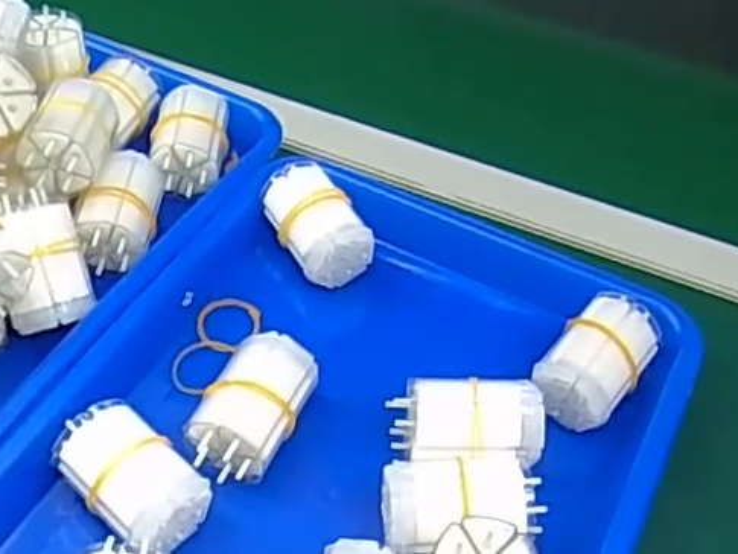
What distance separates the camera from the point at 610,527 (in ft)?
1.263

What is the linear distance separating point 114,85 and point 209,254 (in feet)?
0.427

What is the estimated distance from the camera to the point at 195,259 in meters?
0.473

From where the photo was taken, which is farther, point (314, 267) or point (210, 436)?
point (314, 267)

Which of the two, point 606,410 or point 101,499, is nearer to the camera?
point 101,499

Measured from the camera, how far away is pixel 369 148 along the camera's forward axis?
0.580 meters

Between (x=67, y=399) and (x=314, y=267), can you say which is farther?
(x=314, y=267)

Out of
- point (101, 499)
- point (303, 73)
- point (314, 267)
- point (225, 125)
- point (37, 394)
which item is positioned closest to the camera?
point (101, 499)

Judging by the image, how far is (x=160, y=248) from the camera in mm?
467

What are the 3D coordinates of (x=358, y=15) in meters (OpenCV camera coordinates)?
(-0.020, -0.489, 1.760)

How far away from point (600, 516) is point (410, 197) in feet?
0.695

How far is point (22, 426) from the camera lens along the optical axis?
400mm

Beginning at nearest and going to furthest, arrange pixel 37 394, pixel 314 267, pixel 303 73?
pixel 37 394
pixel 314 267
pixel 303 73

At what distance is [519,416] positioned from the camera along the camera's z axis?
40.5 cm

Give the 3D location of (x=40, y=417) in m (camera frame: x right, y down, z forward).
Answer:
(-0.141, 0.060, 0.404)

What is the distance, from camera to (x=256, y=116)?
54.1 centimetres

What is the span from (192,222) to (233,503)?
147 mm

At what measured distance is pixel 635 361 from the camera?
1.418 ft

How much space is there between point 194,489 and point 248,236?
0.159 metres

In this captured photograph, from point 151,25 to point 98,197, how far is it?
1.576m

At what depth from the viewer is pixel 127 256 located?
47.3cm

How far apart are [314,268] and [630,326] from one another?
0.512 feet

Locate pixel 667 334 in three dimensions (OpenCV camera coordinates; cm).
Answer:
(14.4, 2.8, 45.3)
